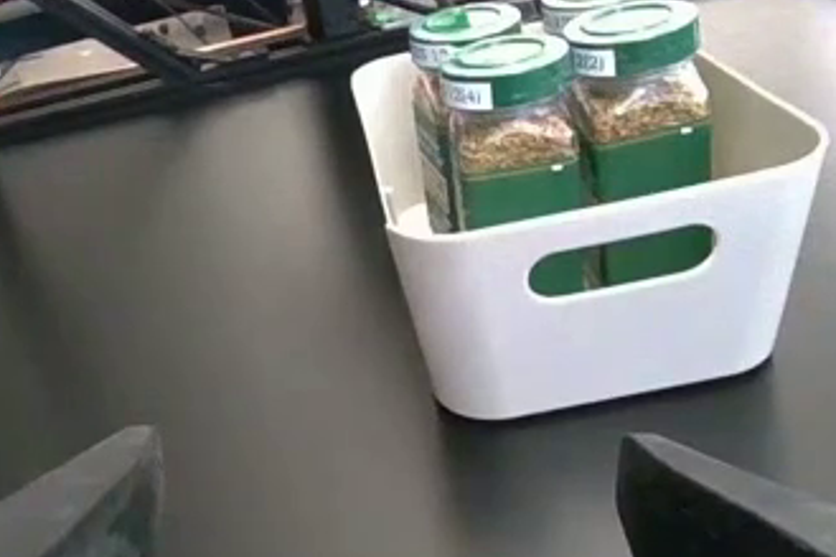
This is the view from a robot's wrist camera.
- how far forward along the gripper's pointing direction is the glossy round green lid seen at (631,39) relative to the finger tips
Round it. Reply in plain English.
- Depth-wise, along the approach, the glossy round green lid seen at (631,39) lies in front of the fingers by 19 cm.
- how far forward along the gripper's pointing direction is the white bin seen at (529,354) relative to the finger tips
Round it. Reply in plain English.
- Depth-wise, along the approach, the white bin seen at (529,354) lies in front of the fingers by 16 cm.
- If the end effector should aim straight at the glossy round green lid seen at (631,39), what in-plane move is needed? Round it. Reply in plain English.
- The sideways and vertical offset from the gripper's axis to the glossy round green lid seen at (631,39) is 9 cm to the right and 5 cm up.
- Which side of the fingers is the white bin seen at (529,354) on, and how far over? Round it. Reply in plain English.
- The lateral move that lines the hand up with the white bin seen at (529,354) is 6 cm to the right.
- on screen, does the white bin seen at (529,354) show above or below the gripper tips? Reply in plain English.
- The white bin seen at (529,354) appears above the gripper tips in the photo.
